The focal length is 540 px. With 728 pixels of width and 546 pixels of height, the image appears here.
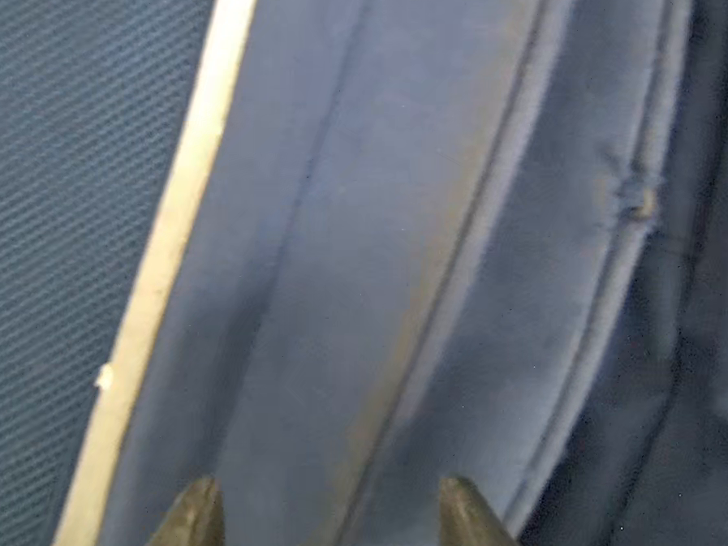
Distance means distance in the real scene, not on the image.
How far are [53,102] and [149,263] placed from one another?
34 mm

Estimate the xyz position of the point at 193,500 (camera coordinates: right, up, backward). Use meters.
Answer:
(-0.027, -0.033, -0.088)

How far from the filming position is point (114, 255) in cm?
9.9

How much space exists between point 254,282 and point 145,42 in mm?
46

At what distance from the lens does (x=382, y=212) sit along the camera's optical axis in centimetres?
10.2

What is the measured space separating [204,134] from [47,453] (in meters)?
0.06

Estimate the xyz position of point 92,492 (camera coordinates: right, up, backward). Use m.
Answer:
(-0.053, -0.039, -0.107)

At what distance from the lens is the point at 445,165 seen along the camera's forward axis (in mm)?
100

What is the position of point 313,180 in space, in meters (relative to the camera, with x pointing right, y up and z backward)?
(-0.010, 0.017, -0.100)

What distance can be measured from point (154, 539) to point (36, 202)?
6.0 cm

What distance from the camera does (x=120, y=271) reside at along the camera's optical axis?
0.10m

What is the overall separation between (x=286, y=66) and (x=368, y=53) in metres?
0.01

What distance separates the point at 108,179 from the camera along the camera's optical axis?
3.82 inches

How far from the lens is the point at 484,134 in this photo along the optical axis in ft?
0.32

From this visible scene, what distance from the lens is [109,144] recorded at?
0.316 feet

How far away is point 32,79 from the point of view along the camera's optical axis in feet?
0.31

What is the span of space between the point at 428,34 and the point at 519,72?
0.02m

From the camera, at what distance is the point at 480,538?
84 mm
